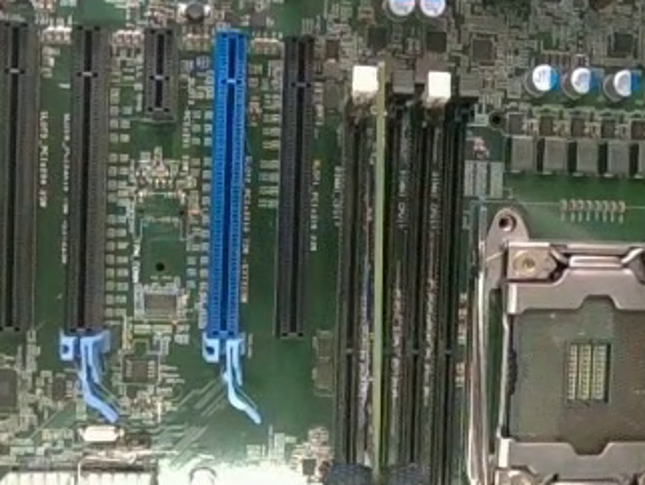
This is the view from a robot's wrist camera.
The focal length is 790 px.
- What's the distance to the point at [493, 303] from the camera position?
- About 24.8 cm.
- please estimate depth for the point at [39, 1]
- About 23.6 cm.
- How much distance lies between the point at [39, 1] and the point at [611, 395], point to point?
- About 21.6 cm.
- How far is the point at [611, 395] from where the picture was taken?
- About 25.2 cm.
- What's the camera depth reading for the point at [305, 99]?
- About 23.7 cm.
